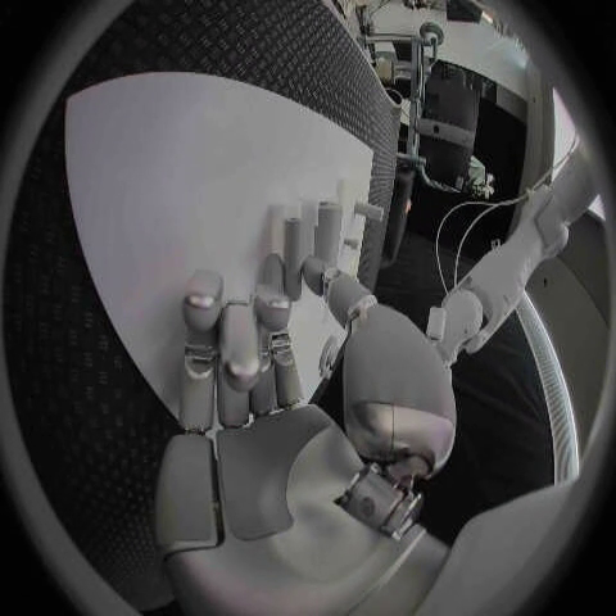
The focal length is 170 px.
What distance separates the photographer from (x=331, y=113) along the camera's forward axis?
0.461ft

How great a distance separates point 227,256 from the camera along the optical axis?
0.325ft

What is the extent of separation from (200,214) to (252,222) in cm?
3.7

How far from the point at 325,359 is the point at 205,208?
0.28m

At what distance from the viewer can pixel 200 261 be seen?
85mm

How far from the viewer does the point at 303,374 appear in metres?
0.27

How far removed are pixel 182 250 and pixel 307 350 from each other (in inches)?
8.07

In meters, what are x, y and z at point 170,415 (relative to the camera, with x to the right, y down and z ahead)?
(-0.093, 0.061, 0.091)

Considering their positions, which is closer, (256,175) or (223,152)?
(223,152)

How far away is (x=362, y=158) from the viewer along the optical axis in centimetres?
22.5

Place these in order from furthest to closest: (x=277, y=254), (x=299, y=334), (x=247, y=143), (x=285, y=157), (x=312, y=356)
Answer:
(x=312, y=356), (x=299, y=334), (x=277, y=254), (x=285, y=157), (x=247, y=143)

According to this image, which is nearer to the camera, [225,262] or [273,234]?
[225,262]

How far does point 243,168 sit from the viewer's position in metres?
0.09

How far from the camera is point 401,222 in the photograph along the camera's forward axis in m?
1.40

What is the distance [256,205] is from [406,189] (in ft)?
5.19

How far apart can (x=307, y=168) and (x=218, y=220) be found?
90 mm

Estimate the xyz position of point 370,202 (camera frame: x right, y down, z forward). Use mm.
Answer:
(148, -185, 337)

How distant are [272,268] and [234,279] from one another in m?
0.03

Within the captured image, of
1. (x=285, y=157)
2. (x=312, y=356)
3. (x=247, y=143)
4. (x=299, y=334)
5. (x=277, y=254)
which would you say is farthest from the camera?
(x=312, y=356)

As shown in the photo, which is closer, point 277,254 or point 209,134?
point 209,134

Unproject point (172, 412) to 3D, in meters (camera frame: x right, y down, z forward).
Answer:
(-0.087, 0.056, 0.088)

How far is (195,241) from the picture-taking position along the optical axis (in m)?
0.08

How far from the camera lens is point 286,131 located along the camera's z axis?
101 mm
